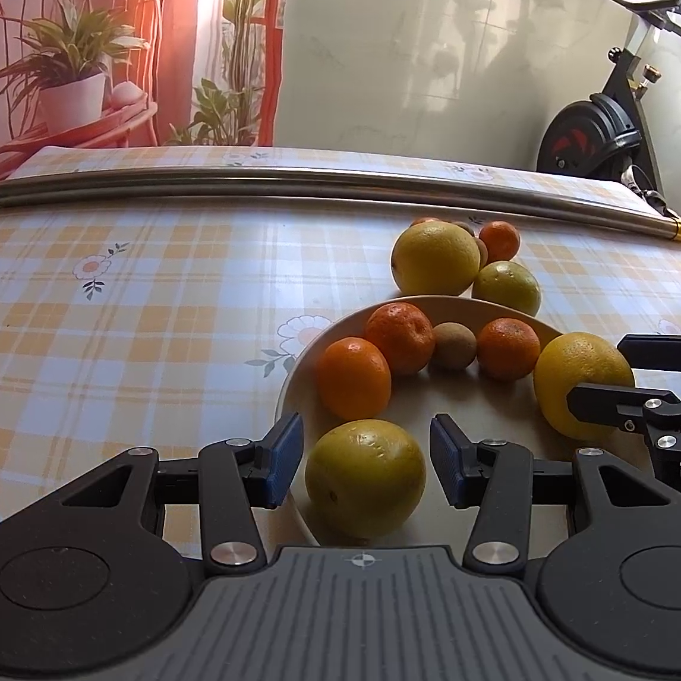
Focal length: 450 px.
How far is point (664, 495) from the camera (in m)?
0.067
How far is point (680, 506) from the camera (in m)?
0.061
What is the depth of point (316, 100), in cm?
131.9
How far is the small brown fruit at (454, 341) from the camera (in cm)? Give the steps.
Real span ≈ 2.7 cm
Opposite edges: (452, 370), (456, 322)
Apparent span = √((456 - 452)² + (370 - 322)²) = 48 px
Depth = focal length × real span / apparent span = 450 × 2.7 / 48 = 25.3 cm
